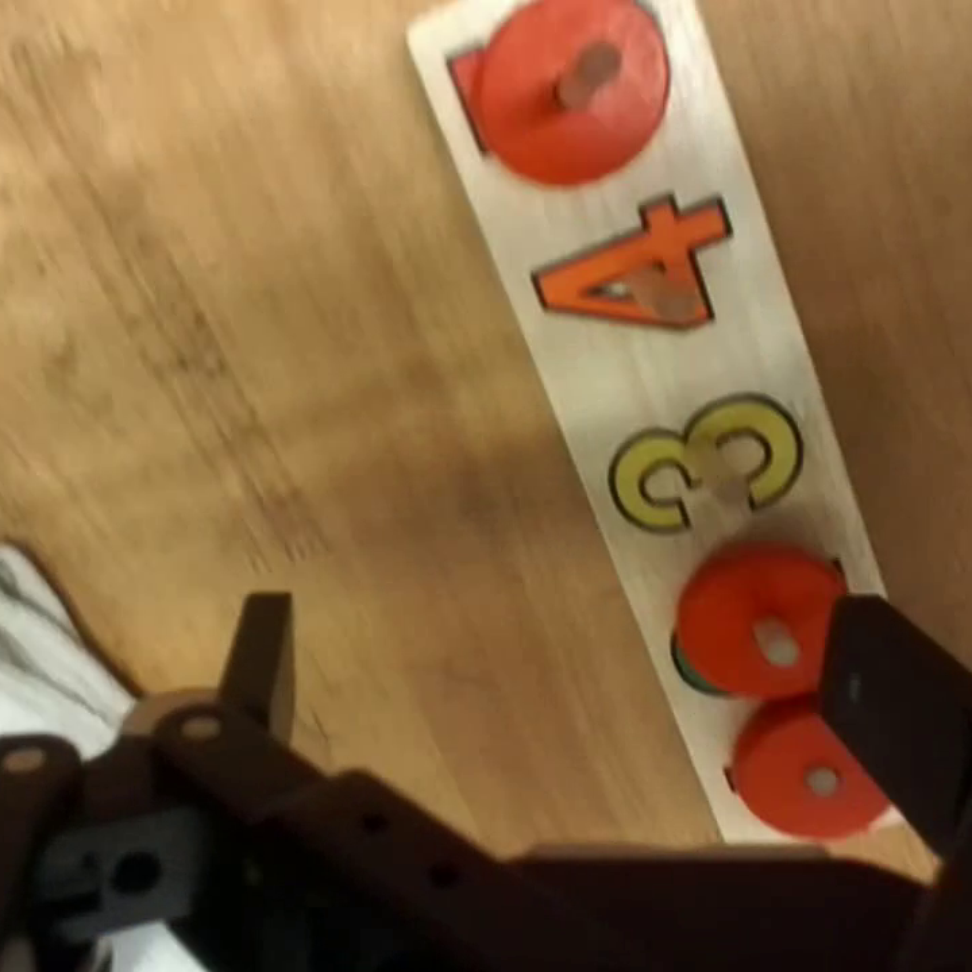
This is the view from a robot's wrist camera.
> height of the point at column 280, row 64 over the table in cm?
0.0cm
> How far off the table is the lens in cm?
22.8cm
